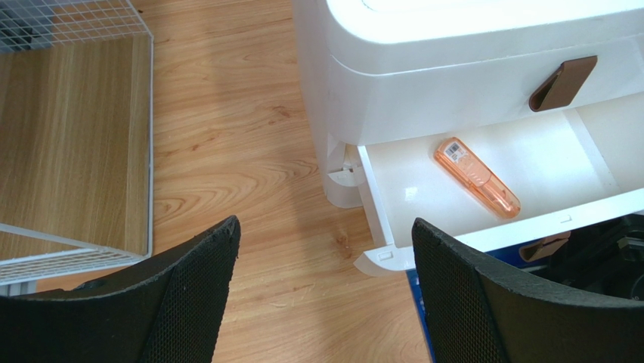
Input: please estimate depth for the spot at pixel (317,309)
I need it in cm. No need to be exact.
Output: 33 cm
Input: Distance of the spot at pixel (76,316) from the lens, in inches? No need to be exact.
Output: 2 in
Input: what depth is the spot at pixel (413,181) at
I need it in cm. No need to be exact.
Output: 29 cm
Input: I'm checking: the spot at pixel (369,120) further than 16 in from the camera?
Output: no
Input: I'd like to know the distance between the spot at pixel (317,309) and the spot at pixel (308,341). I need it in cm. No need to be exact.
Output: 3 cm
